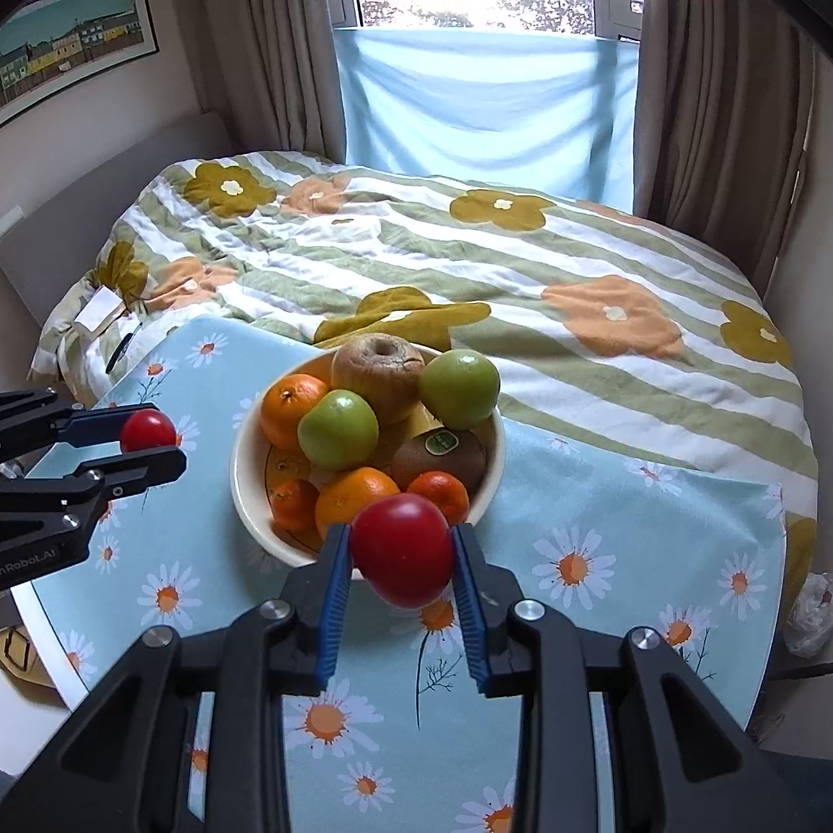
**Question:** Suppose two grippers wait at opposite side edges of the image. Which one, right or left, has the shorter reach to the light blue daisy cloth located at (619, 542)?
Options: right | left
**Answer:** right

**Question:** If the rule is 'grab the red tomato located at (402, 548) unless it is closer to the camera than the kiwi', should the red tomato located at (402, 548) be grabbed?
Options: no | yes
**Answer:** no

